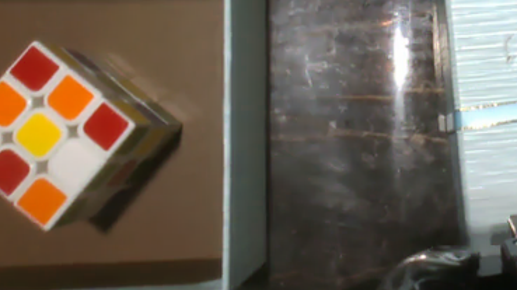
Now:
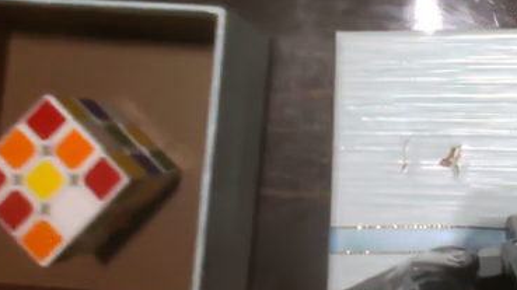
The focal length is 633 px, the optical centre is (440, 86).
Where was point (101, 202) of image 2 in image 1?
[107, 152]
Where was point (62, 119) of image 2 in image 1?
[53, 66]
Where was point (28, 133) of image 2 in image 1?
[15, 85]
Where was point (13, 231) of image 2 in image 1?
[7, 195]
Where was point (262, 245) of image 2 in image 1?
[279, 194]
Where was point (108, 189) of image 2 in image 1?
[113, 138]
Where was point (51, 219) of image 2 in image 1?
[50, 177]
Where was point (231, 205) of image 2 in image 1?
[249, 145]
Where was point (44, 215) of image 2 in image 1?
[41, 173]
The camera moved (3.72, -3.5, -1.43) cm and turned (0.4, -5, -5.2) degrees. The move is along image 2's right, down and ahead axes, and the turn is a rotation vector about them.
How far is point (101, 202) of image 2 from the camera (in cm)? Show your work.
Match in image 1: (107, 152)
Lens distortion: small
Without the rotation = (107, 152) rotated by (-0.4, 5, 5.2) degrees = (170, 127)
Shift in y = 127 - 202 = -75 px
Pixels from centre = 127 - 86 = 41 px
Depth = (focal length * move down - pixels from centre * move ahead) / shift = (633 * (-3.5) - 41 * (-1.43)) / (-75) = (-2215.5 - (-58.63)) / (-75) = -2156.87 / (-75) = 28.8 cm
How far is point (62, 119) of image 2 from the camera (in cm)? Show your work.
Match in image 1: (53, 66)
Lens distortion: small
Without the rotation = (53, 66) rotated by (-0.4, 5, 5.2) degrees = (128, 40)
Shift in y = 40 - 119 = -79 px
Pixels from centre = 40 - 86 = -46 px
Depth = (focal length * move down - pixels from centre * move ahead) / shift = (633 * (-3.5) - (-46) * (-1.43)) / (-79) = (-2215.5 - 65.78) / (-79) = -2281.28 / (-79) = 28.9 cm
